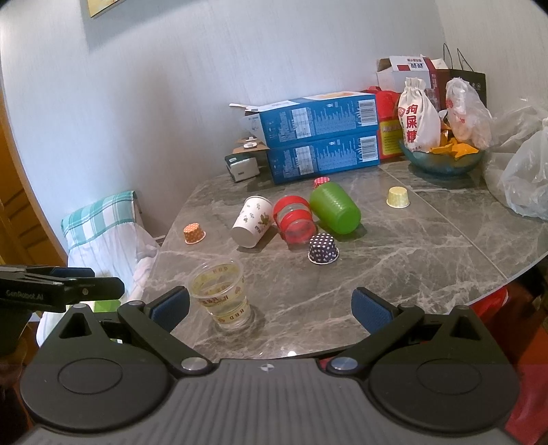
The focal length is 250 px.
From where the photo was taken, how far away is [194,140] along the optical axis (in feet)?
2.82

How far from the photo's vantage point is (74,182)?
2.900 ft

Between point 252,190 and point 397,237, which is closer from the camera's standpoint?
point 397,237

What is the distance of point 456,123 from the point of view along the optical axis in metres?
0.44

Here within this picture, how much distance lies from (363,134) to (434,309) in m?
0.51

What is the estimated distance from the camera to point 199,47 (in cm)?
69.1

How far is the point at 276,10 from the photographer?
2.091ft

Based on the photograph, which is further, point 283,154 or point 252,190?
point 252,190

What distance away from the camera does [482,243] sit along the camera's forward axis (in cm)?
31.0

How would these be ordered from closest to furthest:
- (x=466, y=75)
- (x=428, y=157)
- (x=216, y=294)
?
(x=216, y=294) → (x=428, y=157) → (x=466, y=75)

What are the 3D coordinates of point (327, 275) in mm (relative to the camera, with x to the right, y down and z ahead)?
(82, 68, 360)

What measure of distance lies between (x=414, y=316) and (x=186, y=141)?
93.0 centimetres

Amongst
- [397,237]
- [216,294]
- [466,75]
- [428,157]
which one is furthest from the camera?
[466,75]

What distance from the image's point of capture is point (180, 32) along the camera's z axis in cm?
65.2

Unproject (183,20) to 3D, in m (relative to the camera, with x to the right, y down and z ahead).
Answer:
(-0.306, -0.726, 0.629)

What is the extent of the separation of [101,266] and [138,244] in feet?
0.83

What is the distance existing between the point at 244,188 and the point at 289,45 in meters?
0.53

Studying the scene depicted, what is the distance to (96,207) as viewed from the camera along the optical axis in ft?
2.89

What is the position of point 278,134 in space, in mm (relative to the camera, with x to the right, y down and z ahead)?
(19, -239, 617)

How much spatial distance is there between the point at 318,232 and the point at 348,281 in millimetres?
139

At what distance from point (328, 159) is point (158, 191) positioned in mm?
670

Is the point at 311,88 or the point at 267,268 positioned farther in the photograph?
the point at 311,88

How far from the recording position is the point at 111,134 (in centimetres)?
81.1
